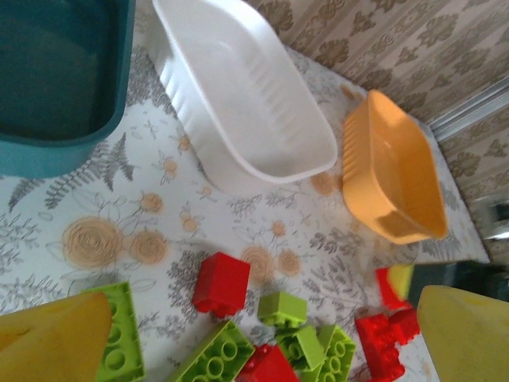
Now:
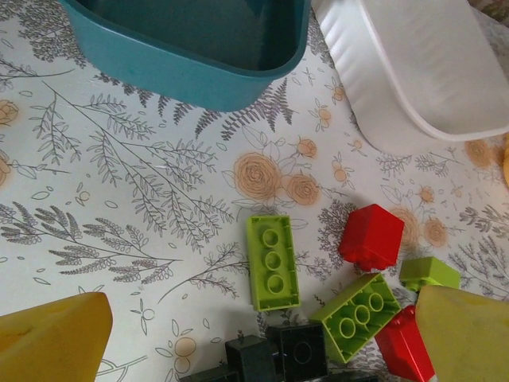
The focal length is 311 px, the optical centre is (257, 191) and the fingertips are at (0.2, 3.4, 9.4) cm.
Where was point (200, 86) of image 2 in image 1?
[8, 159]
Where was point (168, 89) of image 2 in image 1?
out of view
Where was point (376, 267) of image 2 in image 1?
[228, 313]
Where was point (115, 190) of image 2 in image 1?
out of view
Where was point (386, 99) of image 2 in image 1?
[223, 151]
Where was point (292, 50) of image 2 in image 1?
[111, 113]
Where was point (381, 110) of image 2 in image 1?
[221, 159]
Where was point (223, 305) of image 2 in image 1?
out of view
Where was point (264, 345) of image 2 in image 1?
out of view
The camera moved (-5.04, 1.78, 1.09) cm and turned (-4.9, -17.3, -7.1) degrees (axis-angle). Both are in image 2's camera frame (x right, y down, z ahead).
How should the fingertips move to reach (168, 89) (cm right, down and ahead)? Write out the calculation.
In image 1: out of view, so can't triangulate
Depth: about 21.7 cm
Right of the camera = (x - centre x) * depth / focal length = (168 - 257) * 21.7 / 311 = -6.2 cm
Down from the camera = (y - centre y) * depth / focal length = (89 - 191) * 21.7 / 311 = -7.1 cm
From the fingertips = (right, down, depth) - fingertips = (-6.2, -7.1, 21.7) - (0.2, 3.4, 9.4) = (-6.4, -10.5, 12.3) cm
If I closed now, would that point be between the fingertips? no
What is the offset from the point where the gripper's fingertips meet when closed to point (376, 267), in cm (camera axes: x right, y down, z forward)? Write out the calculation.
In image 1: (228, 313)
Lens distortion: small
Corrected for the turn = (228, 313) rotated by (4.9, 17.3, 7.1) degrees = (309, 286)
Parallax in x = 309 - 376 = -67 px
Pixels from centre = 309 - 257 = 52 px
Depth = (focal length * move right - pixels from centre * move ahead) / parallax = (311 * (-5.04) - 52 * 1.09) / (-67) = (-1567.44 - 56.68) / (-67) = -1624.12 / (-67) = 24.2 cm
Right of the camera = (x - centre x) * depth / focal length = (376 - 257) * 24.2 / 311 = 9.3 cm
Down from the camera = (y - centre y) * depth / focal length = (267 - 191) * 24.2 / 311 = 5.9 cm
From the fingertips = (right, down, depth) - fingertips = (9.3, 5.9, 24.2) - (0.2, 3.4, 9.4) = (9.1, 2.5, 14.8) cm
If I closed now, would that point be between the fingertips? no
